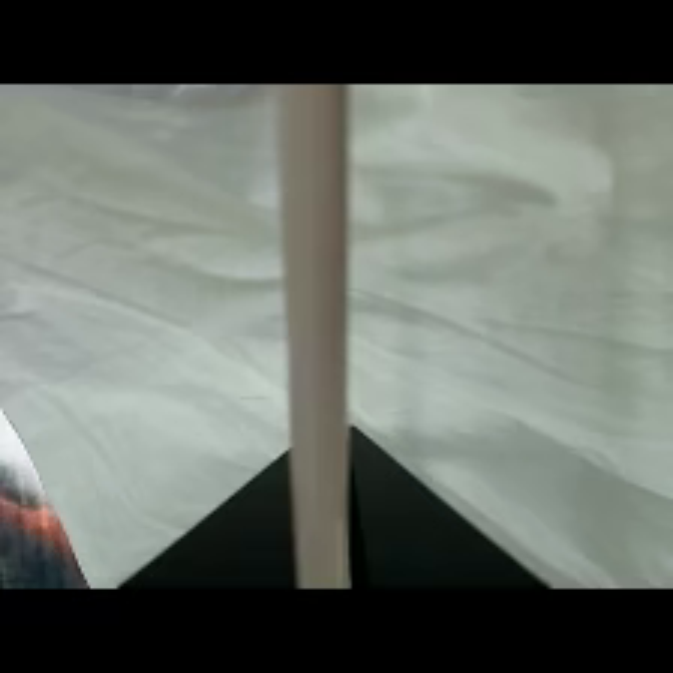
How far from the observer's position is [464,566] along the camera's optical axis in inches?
4.39

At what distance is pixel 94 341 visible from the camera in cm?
22.9

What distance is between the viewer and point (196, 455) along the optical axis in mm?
230

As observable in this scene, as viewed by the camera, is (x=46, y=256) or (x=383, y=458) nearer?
(x=383, y=458)

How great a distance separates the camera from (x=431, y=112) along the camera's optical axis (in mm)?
201

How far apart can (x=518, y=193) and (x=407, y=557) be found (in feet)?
0.390

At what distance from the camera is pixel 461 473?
0.702 feet

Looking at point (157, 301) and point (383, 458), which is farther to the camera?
point (157, 301)

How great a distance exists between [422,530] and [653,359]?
11.4 cm

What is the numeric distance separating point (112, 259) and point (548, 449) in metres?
0.143

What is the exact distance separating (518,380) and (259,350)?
0.077 m

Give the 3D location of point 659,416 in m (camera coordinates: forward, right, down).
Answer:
(0.203, 0.098, 0.019)

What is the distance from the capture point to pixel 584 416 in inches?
8.12

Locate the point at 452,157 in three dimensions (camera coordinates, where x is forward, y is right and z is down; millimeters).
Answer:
(201, 39, -53)

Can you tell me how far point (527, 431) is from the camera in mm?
209

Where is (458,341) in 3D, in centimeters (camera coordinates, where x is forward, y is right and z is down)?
(20.8, 4.2, -0.2)

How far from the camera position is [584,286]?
0.658 feet

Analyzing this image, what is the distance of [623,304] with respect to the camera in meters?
0.200

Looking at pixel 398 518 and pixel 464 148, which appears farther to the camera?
pixel 464 148

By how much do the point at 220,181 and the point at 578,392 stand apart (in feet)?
0.398
